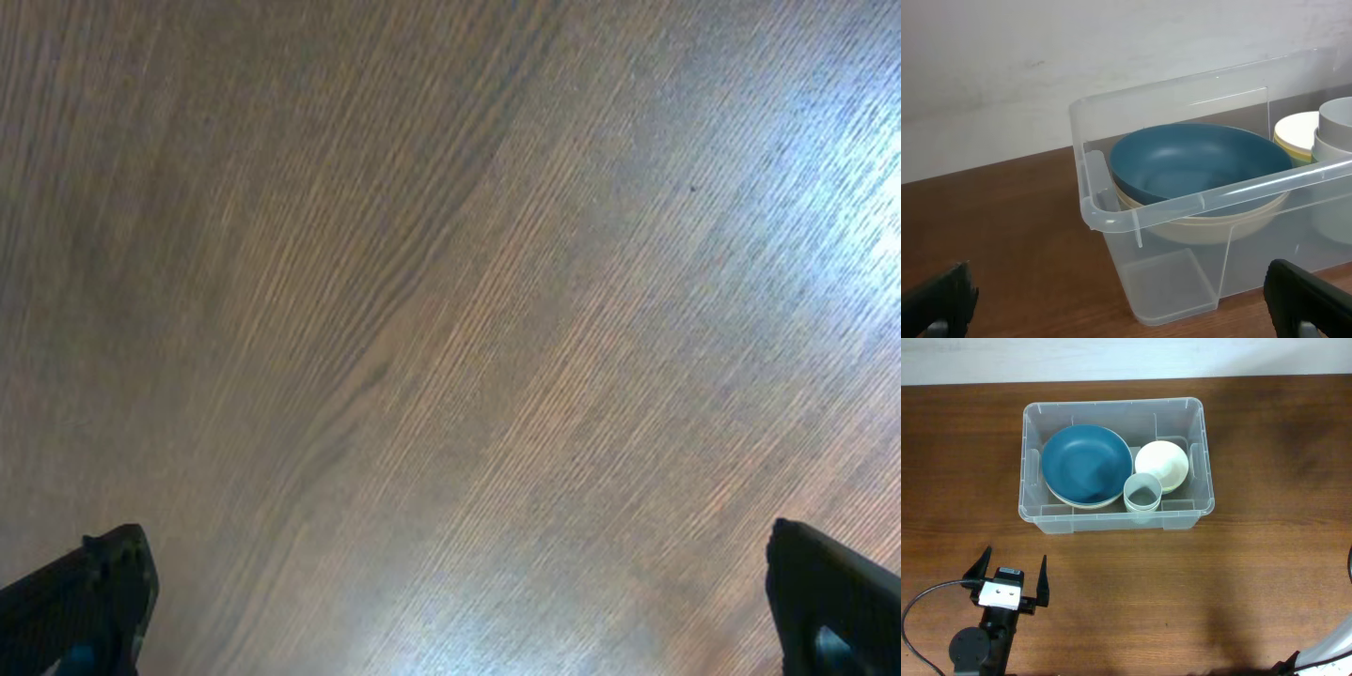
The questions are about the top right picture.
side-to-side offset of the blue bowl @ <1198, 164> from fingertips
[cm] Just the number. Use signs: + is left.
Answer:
-10.4
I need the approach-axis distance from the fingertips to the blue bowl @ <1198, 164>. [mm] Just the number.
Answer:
311
